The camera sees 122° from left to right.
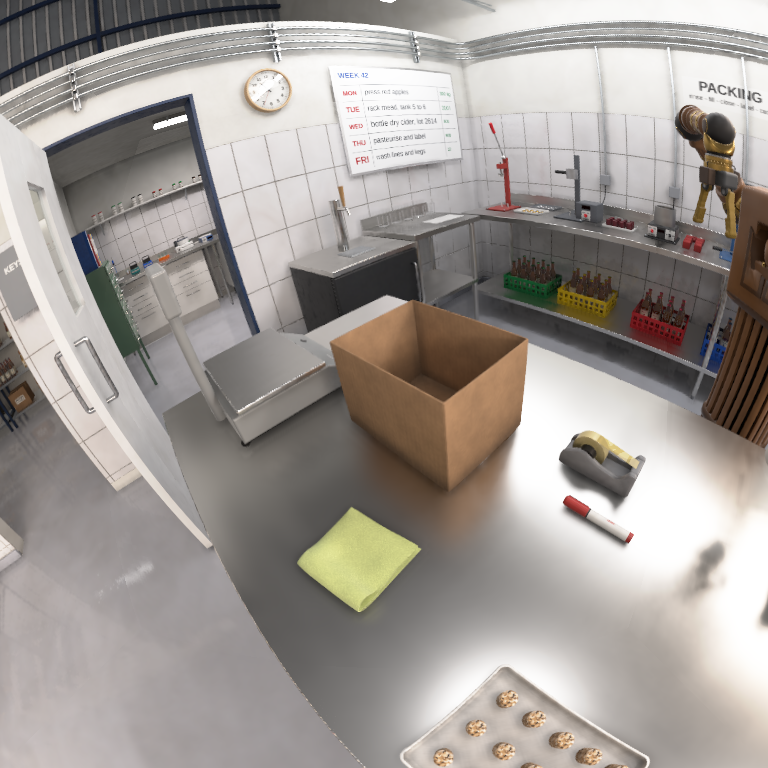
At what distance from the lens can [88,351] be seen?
106.4 cm

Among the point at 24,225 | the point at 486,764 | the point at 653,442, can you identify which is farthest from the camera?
the point at 24,225

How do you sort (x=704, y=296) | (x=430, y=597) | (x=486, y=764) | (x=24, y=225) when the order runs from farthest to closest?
(x=704, y=296)
(x=24, y=225)
(x=430, y=597)
(x=486, y=764)

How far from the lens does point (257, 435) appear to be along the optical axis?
30.30 inches

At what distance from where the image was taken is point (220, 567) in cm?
144.2

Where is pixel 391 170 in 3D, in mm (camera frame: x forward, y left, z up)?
(2385, -56, 1599)

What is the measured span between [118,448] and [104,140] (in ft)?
9.022

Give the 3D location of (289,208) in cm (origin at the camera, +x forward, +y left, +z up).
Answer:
(204.2, 59.5, 110.6)

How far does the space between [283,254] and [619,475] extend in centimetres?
217.6

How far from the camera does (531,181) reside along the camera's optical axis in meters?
2.562

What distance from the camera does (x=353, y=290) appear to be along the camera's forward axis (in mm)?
1908

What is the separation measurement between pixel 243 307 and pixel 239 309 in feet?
7.106

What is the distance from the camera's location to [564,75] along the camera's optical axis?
5.799 ft

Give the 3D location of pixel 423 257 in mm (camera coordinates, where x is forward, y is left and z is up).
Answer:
(2933, -336, 1075)

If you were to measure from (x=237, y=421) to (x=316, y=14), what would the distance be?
17.663ft

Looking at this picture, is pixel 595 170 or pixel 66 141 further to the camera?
pixel 595 170

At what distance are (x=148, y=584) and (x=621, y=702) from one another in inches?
76.82

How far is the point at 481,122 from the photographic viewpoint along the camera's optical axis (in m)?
2.557

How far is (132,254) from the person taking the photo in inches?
146.04

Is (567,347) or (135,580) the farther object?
(567,347)

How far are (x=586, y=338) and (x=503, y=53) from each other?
2456 mm

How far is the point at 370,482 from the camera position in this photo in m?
0.642

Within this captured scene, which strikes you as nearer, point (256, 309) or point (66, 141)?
point (66, 141)
